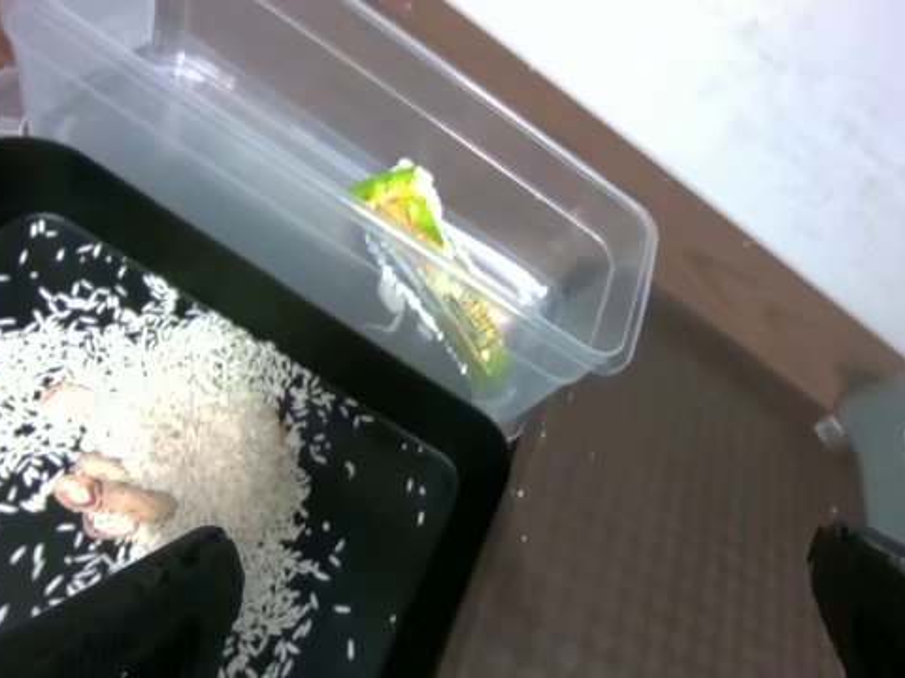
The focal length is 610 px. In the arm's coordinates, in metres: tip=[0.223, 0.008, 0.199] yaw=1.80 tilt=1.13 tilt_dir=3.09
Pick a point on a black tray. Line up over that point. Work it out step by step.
Black tray: at (23, 179)
Spot straight below the gripper: (248, 670)
Error right in the picture ~ -0.148 m
Error up in the picture ~ 0.186 m
Picture right, in the arm's axes = (cos(yaw), sin(yaw)) = (cos(1.80), sin(1.80)) = (-0.227, 0.974)
Picture up, in the arm's axes = (-sin(yaw), cos(yaw)) = (-0.974, -0.227)
Move = error right * picture right + error up * picture up = -0.148 * (-0.227, 0.974) + 0.186 * (-0.974, -0.227) = (-0.148, -0.186) m
New position = tip + move = (0.223, 0.008) + (-0.148, -0.186) = (0.075, -0.178) m
Distance to move = sqrt((-0.148)**2 + (-0.186)**2) = 0.238 m
Lined up to begin with (within 0.02 m)? 0.238 >= 0.02, so no
